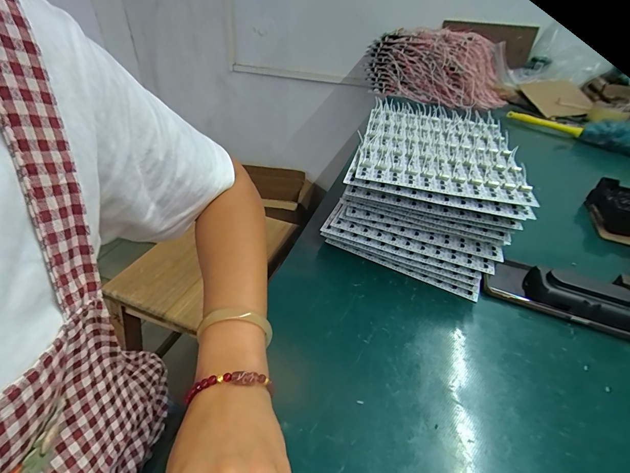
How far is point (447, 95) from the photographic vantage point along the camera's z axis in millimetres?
988

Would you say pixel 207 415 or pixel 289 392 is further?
pixel 289 392

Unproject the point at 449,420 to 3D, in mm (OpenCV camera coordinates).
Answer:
(113, 154, 272)

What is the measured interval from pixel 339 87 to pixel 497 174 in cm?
99.0

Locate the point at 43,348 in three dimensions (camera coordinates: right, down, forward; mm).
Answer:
(-144, 59, 172)

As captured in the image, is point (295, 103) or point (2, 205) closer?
point (2, 205)

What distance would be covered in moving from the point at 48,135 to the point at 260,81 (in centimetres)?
140.3

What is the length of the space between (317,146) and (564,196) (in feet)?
3.15

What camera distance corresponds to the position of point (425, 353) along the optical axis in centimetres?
32.0

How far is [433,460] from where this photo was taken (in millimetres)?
247

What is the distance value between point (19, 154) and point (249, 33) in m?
1.39

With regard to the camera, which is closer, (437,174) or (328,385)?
(328,385)

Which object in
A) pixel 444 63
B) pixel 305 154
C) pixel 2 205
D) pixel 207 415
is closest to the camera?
pixel 2 205

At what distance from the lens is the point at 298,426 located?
256 millimetres

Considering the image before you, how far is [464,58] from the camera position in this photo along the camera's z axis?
37.59 inches

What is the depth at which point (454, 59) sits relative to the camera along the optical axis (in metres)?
0.95

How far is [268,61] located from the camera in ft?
4.46

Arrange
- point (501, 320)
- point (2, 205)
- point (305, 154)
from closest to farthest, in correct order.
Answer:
point (2, 205) → point (501, 320) → point (305, 154)

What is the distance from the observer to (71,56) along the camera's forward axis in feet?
0.64

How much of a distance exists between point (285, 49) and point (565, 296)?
4.303ft

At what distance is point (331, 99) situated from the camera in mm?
1306

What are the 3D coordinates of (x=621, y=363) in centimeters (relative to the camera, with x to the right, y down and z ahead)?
(30.9, 12.8, 32.7)

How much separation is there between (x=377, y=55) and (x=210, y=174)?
0.93 m
